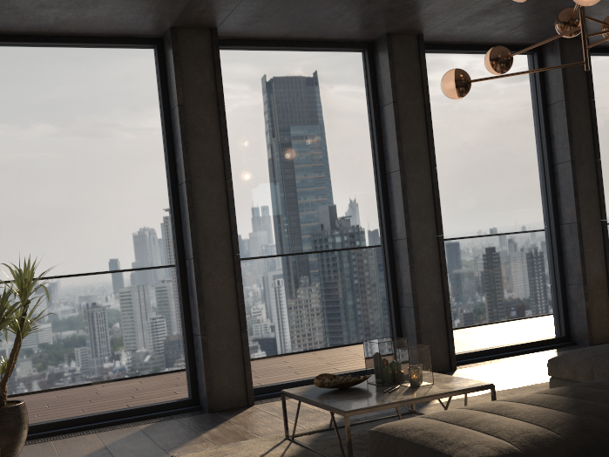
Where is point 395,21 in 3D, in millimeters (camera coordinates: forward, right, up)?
(6471, 755, 1720)

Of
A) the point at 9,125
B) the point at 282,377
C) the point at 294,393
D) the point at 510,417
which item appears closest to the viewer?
the point at 510,417

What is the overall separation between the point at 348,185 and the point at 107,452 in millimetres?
3137

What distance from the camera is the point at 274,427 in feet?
16.9

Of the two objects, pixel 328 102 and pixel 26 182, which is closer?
pixel 26 182

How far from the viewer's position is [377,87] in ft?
22.9

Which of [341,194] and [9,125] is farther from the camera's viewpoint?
[341,194]

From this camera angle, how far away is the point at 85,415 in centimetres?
585

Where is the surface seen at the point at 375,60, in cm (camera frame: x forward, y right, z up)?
(700, 64, 151)

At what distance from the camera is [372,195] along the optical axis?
6951mm

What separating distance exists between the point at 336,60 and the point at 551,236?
2.80 m

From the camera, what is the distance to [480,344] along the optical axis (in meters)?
7.28

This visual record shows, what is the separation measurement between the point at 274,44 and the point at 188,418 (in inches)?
125

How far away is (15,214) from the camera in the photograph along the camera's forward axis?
19.0 feet

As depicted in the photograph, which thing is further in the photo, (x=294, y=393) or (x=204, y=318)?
(x=204, y=318)

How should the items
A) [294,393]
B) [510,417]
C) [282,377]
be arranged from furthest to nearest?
[282,377]
[294,393]
[510,417]

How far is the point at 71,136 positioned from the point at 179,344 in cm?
183

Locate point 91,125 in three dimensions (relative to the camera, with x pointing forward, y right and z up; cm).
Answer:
(605, -166, 80)

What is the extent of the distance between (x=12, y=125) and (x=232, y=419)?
9.00 feet

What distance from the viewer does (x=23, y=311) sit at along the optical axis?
4.90m

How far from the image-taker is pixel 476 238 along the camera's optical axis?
7345mm

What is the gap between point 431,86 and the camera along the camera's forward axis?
23.9 ft

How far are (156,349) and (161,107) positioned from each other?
76.4 inches
